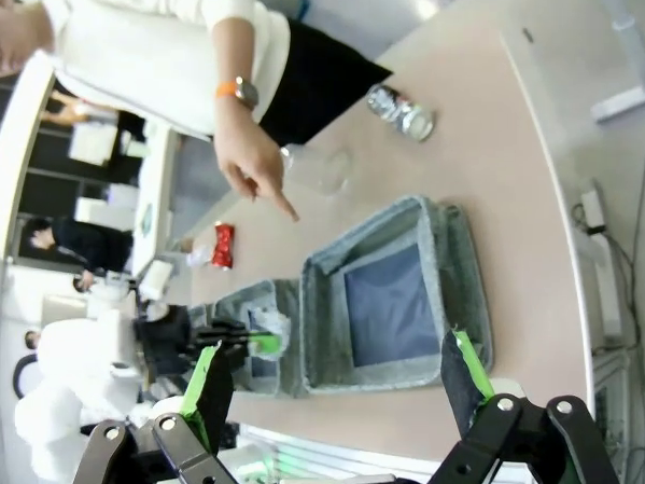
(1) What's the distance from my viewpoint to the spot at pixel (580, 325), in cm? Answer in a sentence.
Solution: Along the camera's viewing axis, the spot at pixel (580, 325) is 34.4 cm out.
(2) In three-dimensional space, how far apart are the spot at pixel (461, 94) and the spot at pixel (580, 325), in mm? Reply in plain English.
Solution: Straight-line distance, the spot at pixel (461, 94) to the spot at pixel (580, 325): 347 mm.
